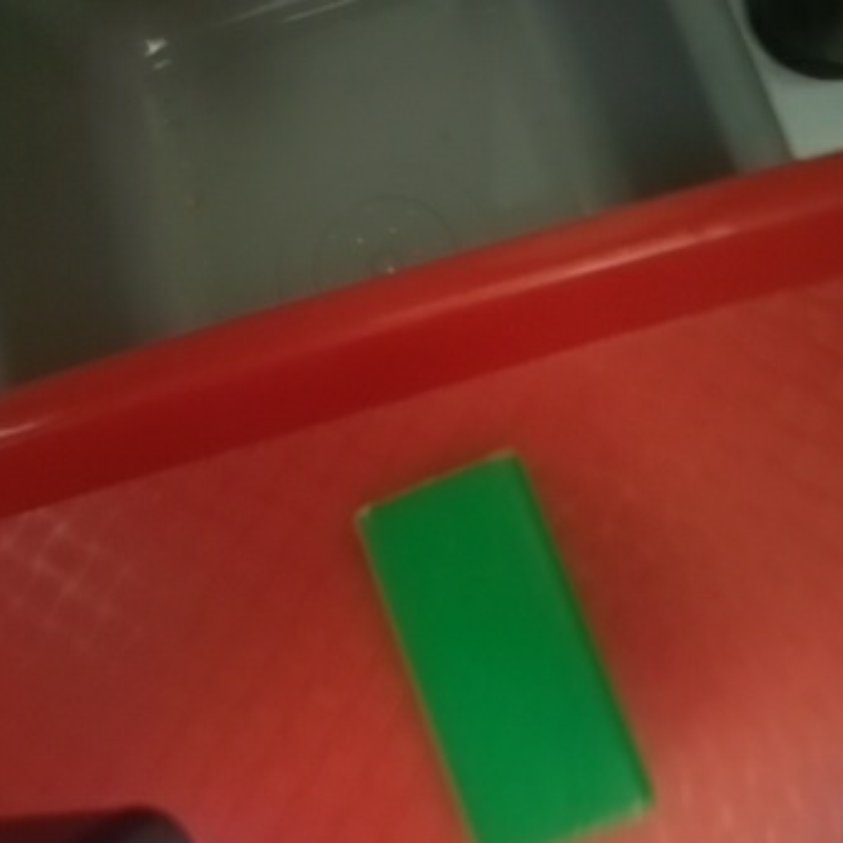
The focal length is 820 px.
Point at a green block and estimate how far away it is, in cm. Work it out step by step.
Position in the image: (523, 714)
Edges: (430, 484), (572, 839)
Size in pixels = √((572 − 430)² + (839 − 484)²) = 382 px
Physical size ≈ 6.1 cm
Depth = focal length × physical size / size in pixels = 820 × 6.1 / 382 = 13.1 cm
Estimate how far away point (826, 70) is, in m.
0.155
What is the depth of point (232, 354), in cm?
13.5
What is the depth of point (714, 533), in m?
0.143
